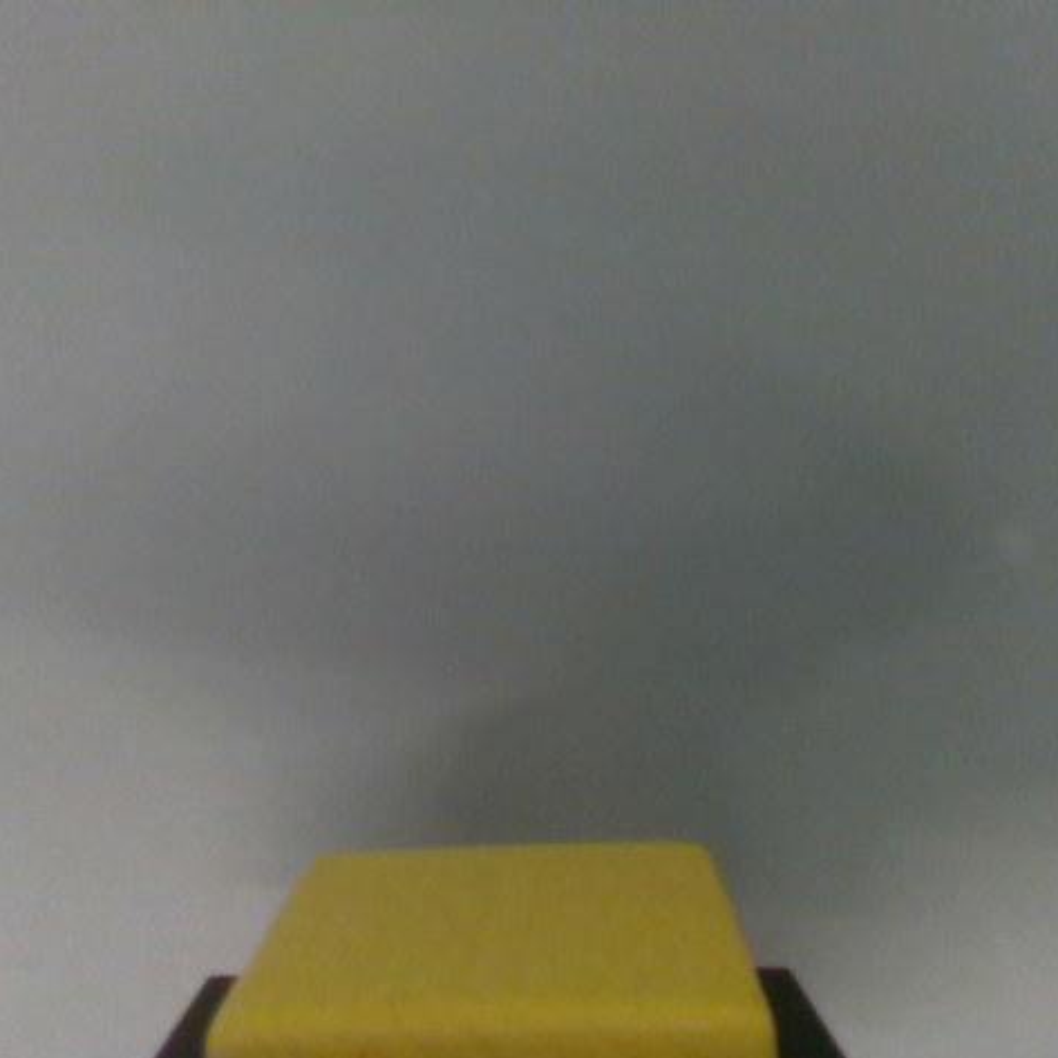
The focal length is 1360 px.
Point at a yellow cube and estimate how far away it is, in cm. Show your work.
Location: (486, 960)
Opposite edges: (256, 958), (748, 958)
Size in the image = 748 − 256 = 492 px
Real size ≈ 4.3 cm
Distance from the camera = focal length × real size / size in the image = 1360 × 4.3 / 492 = 11.9 cm
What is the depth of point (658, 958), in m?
0.118
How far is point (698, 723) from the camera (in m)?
0.166
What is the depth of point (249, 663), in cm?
16.9
